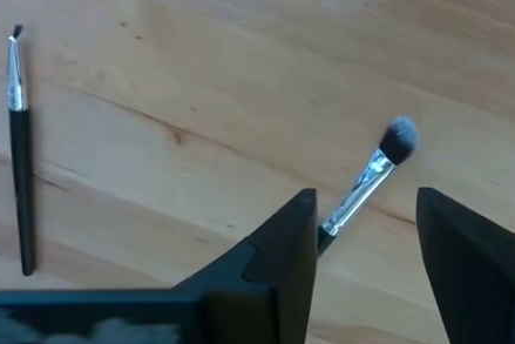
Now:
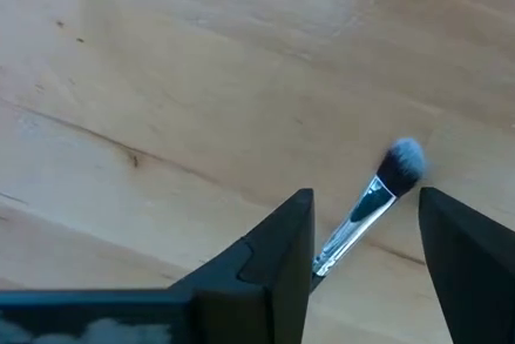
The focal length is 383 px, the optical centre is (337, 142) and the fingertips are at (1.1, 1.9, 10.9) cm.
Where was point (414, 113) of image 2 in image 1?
[409, 97]
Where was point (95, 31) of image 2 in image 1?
[151, 30]
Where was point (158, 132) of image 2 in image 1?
[197, 113]
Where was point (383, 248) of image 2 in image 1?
[384, 212]
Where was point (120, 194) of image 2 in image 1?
[163, 167]
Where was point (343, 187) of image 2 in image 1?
[349, 158]
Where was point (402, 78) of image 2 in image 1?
[399, 67]
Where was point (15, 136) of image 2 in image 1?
[79, 118]
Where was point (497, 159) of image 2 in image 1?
[479, 134]
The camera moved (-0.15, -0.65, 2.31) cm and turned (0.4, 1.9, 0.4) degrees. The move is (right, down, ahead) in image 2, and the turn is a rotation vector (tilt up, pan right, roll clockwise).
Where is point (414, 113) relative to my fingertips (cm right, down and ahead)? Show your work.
In image 1: (409, 97)
Lens distortion: small
With the camera's turn undone = (409, 97) rotated by (-0.4, -1.9, -0.4) degrees = (396, 100)
Shift in x = 396 - 414 = -18 px
Pixels from centre = 396 - 337 = 59 px
Depth = (focal length * move right - pixels from centre * move ahead) / shift = (383 * (-0.15) - 59 * 2.31) / (-18) = (-57.45 - 136.29) / (-18) = -193.74 / (-18) = 10.8 cm
Right of the camera = (x - centre x) * depth / focal length = (414 - 337) * 10.8 / 383 = 2.2 cm
Down from the camera = (y - centre y) * depth / focal length = (113 - 142) * 10.8 / 383 = -0.8 cm
From the fingertips = (right, down, depth) - fingertips = (2.2, -0.8, 10.8) - (1.1, 1.9, 10.9) = (1.1, -2.7, -0.1) cm
Is that point where the fingertips would close? no
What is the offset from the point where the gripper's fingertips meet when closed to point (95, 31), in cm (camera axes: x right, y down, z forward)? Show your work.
In image 1: (151, 30)
Lens distortion: small
With the camera's turn undone = (151, 30) rotated by (-0.4, -1.9, -0.4) degrees = (135, 32)
Shift in x = 135 - 95 = 40 px
Pixels from centre = 135 - 337 = -202 px
Depth = (focal length * move right - pixels from centre * move ahead) / shift = (383 * (-0.15) - (-202) * 2.31) / 40 = (-57.45 - (-466.62)) / 40 = 409.17 / 40 = 10.2 cm
Right of the camera = (x - centre x) * depth / focal length = (95 - 337) * 10.2 / 383 = -6.4 cm
Down from the camera = (y - centre y) * depth / focal length = (31 - 142) * 10.2 / 383 = -3.0 cm
From the fingertips = (right, down, depth) - fingertips = (-6.4, -3.0, 10.2) - (1.1, 1.9, 10.9) = (-7.5, -4.9, -0.7) cm
Is that point where the fingertips would close? no
